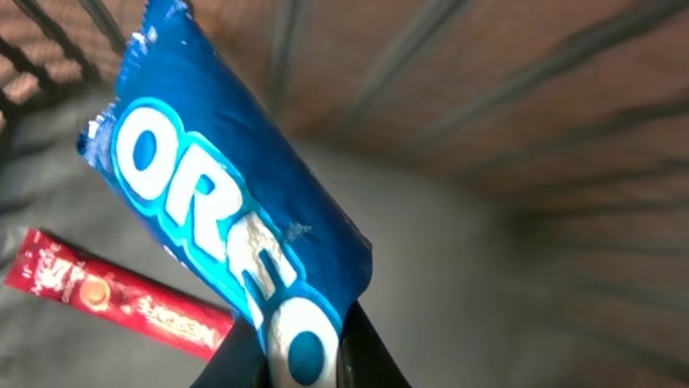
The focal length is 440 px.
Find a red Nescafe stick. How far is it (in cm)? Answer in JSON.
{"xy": [56, 272], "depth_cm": 25.1}
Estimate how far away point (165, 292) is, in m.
0.258
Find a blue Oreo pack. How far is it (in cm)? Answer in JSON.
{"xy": [185, 148], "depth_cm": 7.6}
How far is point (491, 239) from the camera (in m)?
0.286
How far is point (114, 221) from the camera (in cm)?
26.6
